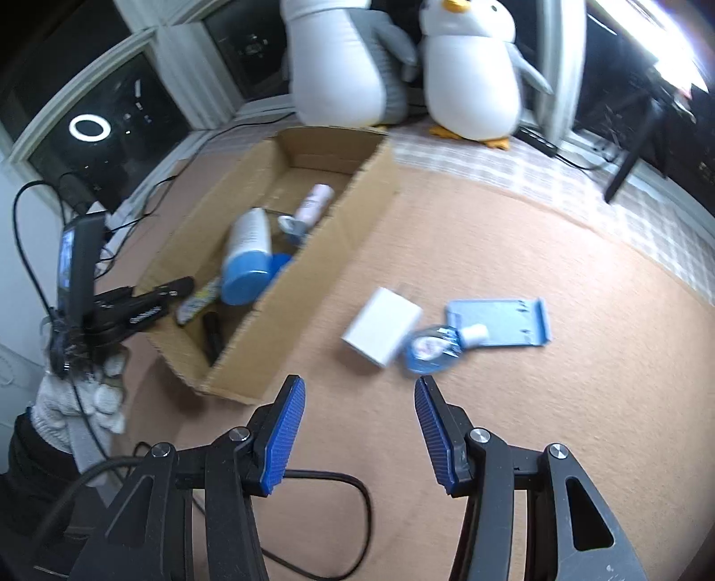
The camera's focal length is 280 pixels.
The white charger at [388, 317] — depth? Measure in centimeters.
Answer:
~18.7 centimeters.
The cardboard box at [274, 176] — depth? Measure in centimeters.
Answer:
~30.8 centimeters.
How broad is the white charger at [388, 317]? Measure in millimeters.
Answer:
~36 millimeters.
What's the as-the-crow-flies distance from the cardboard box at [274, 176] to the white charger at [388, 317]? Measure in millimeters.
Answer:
~247 millimeters.
